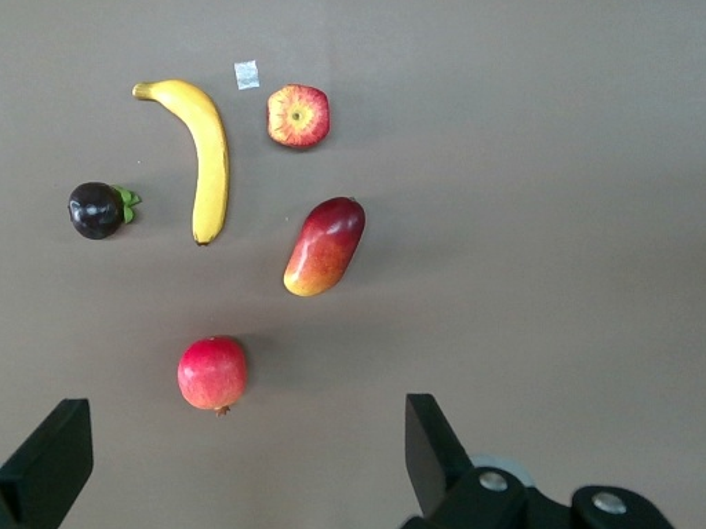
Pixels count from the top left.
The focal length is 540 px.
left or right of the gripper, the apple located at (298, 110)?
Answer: Right
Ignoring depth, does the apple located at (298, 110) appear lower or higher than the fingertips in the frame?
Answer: Higher
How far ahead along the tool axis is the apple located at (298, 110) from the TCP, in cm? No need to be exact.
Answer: Around 39 centimetres
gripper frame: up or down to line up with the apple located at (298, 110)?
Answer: Up
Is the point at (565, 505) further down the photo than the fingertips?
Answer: Yes
